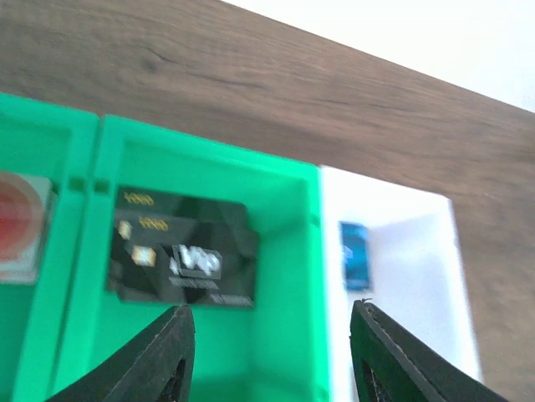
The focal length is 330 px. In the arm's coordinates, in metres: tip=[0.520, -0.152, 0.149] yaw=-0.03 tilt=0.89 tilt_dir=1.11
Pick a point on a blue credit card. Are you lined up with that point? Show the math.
Blue credit card: at (354, 234)
Spot straight below the gripper: (175, 322)
Gap right in the image ≈ 0.145 m
Gap up in the image ≈ 0.072 m
Image right, in the arm's axes = (cos(yaw), sin(yaw)) = (cos(-0.03), sin(-0.03)) = (1.000, -0.030)
Image up, in the arm's axes = (-sin(yaw), cos(yaw)) = (0.030, 1.000)
Move = gap right × image right + gap up × image up = 0.145 × (1.000, -0.030) + 0.072 × (0.030, 1.000) = (0.147, 0.068) m
New position = tip + move = (0.520, -0.152) + (0.147, 0.068) = (0.667, -0.084) m
Distance to move = √(0.147² + 0.068²) = 0.162 m
Lined up (within 0.02 m)? 0.162 ≥ 0.02, so no
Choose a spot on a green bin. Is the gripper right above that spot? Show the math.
Green bin: at (261, 353)
Spot straight below the gripper: (175, 322)
Gap right in the image ≈ 0.052 m
Gap up in the image ≈ -0.019 m
Image right, in the arm's axes = (cos(yaw), sin(yaw)) = (cos(-0.03), sin(-0.03)) = (1.000, -0.030)
Image up, in the arm's axes = (-sin(yaw), cos(yaw)) = (0.030, 1.000)
Move = gap right × image right + gap up × image up = 0.052 × (1.000, -0.030) + (-0.019) × (0.030, 1.000) = (0.051, -0.021) m
New position = tip + move = (0.520, -0.152) + (0.051, -0.021) = (0.571, -0.173) m
Distance to move = √(0.051² + (-0.021)²) = 0.055 m
Lined up (within 0.02 m)? 0.055 ≥ 0.02, so no
